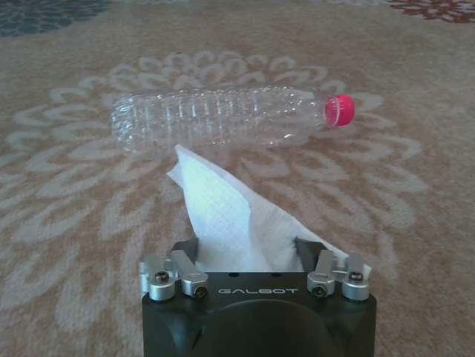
**Question:** How far should the jaws open to grab the red cap @ 340,105? Roughly is fine. Reply in plain English.
**Answer:** Approximately 0.03 m.

**Question:** What distance separates the paper @ 246,233 from the red cap @ 340,105? Roughly is fine. Reply in plain English.
**Answer:** About 0.17 m, straight-line.

**Question:** I need to know which is nearer the camera, the red cap @ 340,105 or the paper @ 246,233. Reply in plain English.
**Answer:** the paper

